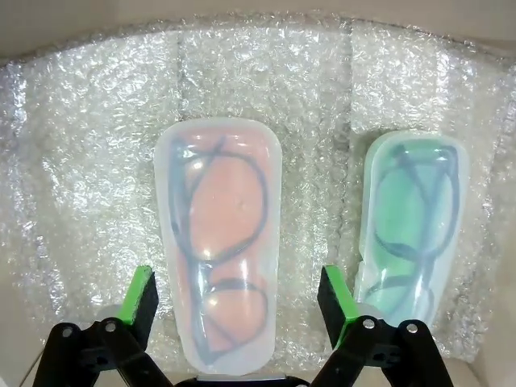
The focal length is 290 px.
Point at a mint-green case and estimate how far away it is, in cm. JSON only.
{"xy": [412, 217], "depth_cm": 14.8}
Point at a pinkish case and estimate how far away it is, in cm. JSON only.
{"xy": [218, 241], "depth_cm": 17.3}
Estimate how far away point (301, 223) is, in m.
0.17
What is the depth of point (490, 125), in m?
0.14
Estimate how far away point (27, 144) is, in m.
0.14
